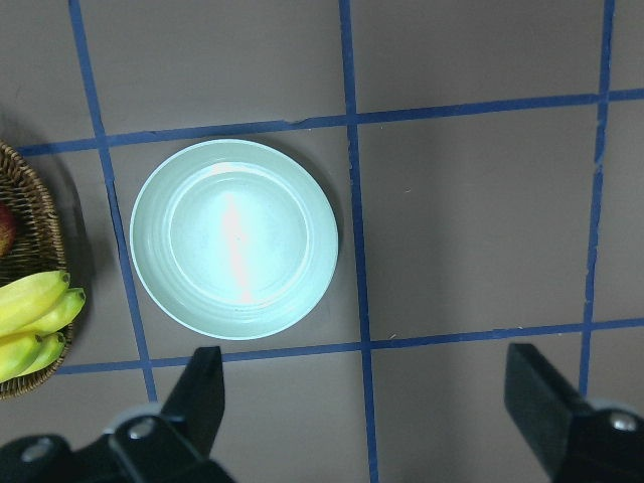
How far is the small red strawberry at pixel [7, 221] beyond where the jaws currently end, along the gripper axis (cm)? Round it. Close to 27 centimeters.
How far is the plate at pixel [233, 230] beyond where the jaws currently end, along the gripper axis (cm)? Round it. Close to 31 centimeters.
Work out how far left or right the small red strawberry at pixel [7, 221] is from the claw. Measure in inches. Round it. Maybe 12 inches left.
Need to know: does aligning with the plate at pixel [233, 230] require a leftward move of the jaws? Yes
